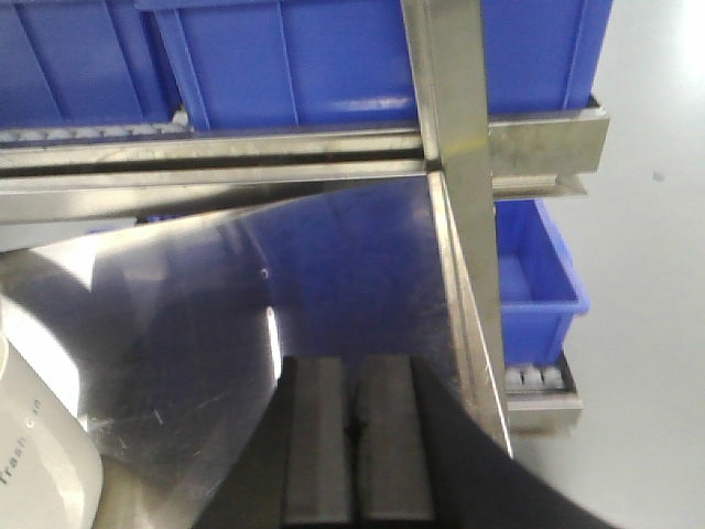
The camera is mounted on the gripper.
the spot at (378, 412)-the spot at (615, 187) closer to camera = The spot at (378, 412).
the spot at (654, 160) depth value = 1863 millimeters.
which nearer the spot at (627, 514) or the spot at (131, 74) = The spot at (131, 74).
